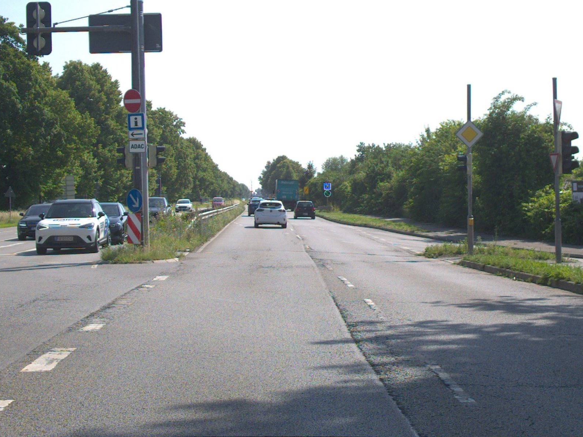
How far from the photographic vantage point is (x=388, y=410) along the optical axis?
8.72 metres

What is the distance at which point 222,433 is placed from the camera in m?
7.93

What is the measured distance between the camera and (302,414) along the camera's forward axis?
851 cm

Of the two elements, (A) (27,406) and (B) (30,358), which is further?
(B) (30,358)

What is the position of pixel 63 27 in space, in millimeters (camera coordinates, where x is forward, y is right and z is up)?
(32108, -5884, 4904)

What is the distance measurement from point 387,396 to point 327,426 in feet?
4.24

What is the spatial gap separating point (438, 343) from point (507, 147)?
46.6 metres

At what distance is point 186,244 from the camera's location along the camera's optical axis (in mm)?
36109

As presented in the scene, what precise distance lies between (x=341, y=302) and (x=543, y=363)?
262 inches

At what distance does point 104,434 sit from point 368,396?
233 cm

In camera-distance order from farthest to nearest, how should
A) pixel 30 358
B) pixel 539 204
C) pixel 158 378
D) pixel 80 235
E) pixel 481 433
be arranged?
pixel 539 204 → pixel 80 235 → pixel 30 358 → pixel 158 378 → pixel 481 433

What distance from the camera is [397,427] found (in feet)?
26.7

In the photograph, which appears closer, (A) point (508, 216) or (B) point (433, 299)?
(B) point (433, 299)

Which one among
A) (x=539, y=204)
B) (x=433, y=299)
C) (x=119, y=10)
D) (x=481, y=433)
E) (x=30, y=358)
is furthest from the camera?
(x=539, y=204)

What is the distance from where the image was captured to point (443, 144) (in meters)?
72.6

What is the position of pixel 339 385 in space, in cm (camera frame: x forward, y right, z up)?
(984, 38, -130)

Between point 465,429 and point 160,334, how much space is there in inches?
230

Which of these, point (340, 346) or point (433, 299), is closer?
point (340, 346)

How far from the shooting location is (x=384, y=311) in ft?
52.4

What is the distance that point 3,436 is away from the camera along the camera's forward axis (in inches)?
302

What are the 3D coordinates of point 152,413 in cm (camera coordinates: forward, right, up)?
(865, -97, -134)

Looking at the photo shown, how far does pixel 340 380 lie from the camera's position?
10.1m

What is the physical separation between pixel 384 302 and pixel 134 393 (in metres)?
8.27
